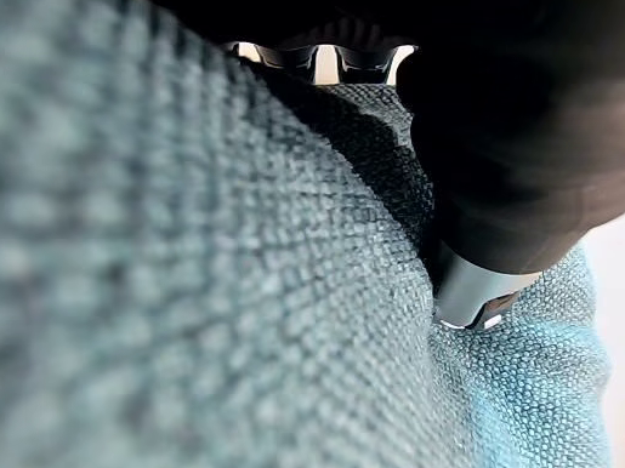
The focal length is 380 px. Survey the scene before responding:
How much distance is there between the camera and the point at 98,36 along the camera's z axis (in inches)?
1.63

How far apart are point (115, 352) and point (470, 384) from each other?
3.41 inches

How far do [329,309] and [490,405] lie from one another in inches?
2.52

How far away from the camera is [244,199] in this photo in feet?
0.170

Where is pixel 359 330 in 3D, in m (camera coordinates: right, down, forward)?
(0.008, 0.016, 0.064)

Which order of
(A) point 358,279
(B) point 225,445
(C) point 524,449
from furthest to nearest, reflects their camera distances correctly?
(C) point 524,449 → (A) point 358,279 → (B) point 225,445

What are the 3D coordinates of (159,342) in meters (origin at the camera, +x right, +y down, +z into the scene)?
(-0.016, 0.012, 0.041)

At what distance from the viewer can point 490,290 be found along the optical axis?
7.5 centimetres

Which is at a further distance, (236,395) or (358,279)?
(358,279)

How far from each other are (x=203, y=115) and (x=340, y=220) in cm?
3.0

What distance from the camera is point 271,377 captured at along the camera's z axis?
0.047m

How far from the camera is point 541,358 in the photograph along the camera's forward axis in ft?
0.342

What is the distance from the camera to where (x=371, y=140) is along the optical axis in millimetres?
84

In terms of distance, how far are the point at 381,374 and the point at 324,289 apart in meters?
0.019

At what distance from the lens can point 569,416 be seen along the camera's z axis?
0.322 feet

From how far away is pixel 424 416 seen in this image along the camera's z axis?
0.071 m

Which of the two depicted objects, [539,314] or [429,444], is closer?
[429,444]

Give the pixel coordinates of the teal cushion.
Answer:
(169, 317)
